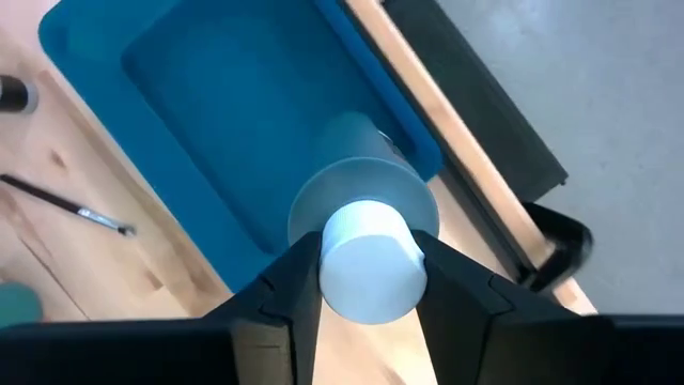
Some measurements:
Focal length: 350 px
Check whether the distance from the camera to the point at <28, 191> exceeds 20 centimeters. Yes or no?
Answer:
yes
